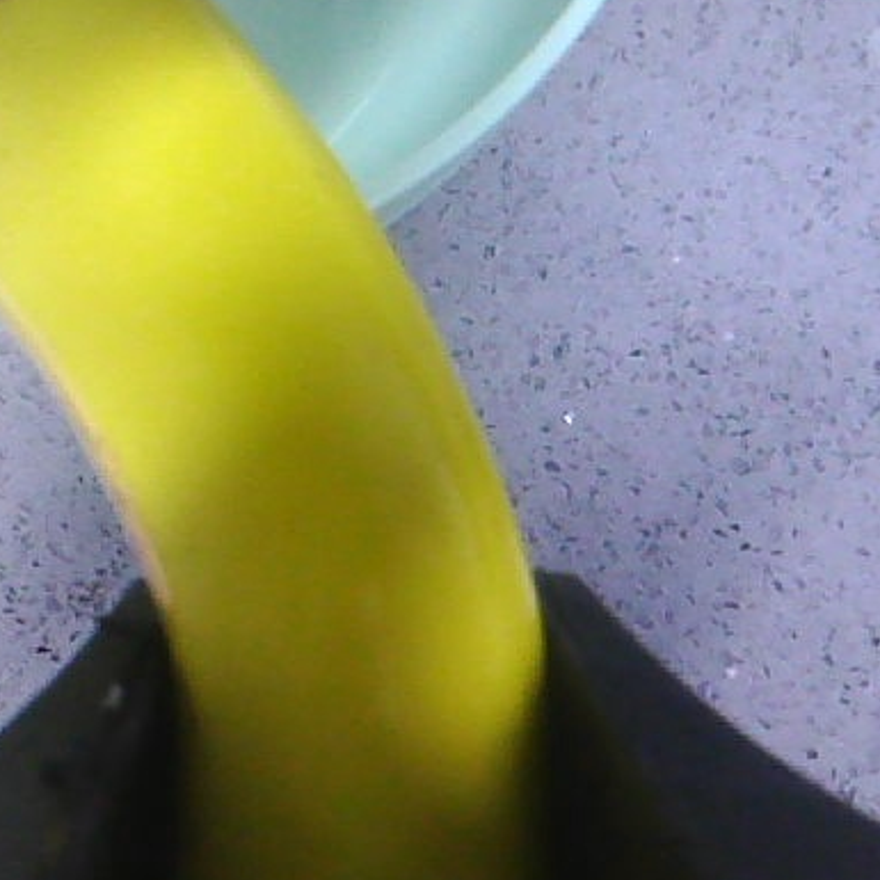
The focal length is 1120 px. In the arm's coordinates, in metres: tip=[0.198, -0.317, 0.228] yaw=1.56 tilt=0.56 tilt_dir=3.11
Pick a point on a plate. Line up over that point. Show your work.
Plate: at (408, 17)
Where the gripper would land: (347, 716)
Offset right in the image ~ 0.013 m
Offset up in the image ~ 0.129 m
Image right, in the arm's axes = (cos(yaw), sin(yaw)) = (cos(1.56), sin(1.56)) = (0.011, 1.000)
Image up, in the arm's axes = (-sin(yaw), cos(yaw)) = (-1.000, 0.011)
Move = offset right * image right + offset up * image up = 0.013 * (0.011, 1.000) + 0.129 * (-1.000, 0.011) = (-0.129, 0.014) m
Goal = tip + move = (0.198, -0.317) + (-0.129, 0.014) = (0.069, -0.303) m
Length of the move = sqrt((-0.129)**2 + 0.014**2) = 0.130 m
Already lined up (within 0.02 m)? 0.130 >= 0.02, so no
